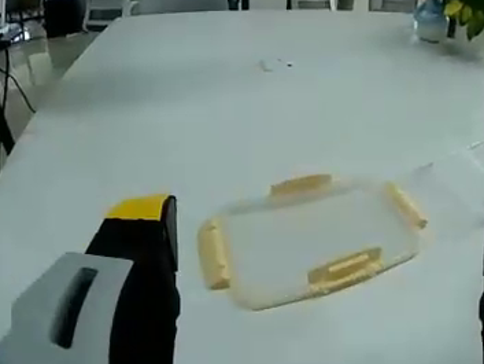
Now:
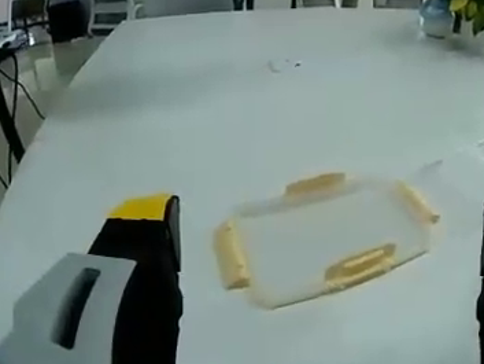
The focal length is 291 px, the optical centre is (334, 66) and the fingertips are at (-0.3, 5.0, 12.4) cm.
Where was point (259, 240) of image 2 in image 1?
[243, 240]
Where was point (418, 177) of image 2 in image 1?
[412, 179]
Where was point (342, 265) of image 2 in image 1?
[327, 268]
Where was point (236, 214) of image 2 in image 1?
[222, 213]
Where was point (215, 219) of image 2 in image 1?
[201, 217]
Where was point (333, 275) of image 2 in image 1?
[318, 278]
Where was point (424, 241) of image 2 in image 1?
[413, 245]
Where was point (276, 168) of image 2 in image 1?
[263, 167]
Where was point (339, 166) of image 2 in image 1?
[326, 168]
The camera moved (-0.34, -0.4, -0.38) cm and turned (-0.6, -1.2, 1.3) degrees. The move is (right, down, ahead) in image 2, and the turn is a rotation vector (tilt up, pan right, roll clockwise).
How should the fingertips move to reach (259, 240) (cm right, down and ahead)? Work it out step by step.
Same point in image 1: (243, 240)
Lens distortion: too large to triangulate
Depth by eye ~ 21.4 cm
Right of the camera ~ -6.6 cm
Down from the camera ~ 15.2 cm
From the fingertips = (right, down, depth) - fingertips = (-6.6, 15.2, 21.4) - (-0.3, 5.0, 12.4) = (-6.3, 10.2, 9.0) cm
Is that point where the fingertips would close? no
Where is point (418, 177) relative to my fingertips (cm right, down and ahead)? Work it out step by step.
Same point in image 1: (412, 179)
Lens distortion: too large to triangulate
Depth by eye ~ 30.9 cm
Right of the camera ~ 9.8 cm
Down from the camera ~ 12.9 cm
From the fingertips = (right, down, depth) - fingertips = (9.8, 12.9, 30.9) - (-0.3, 5.0, 12.4) = (10.1, 7.9, 18.5) cm
Is that point where the fingertips would close? no
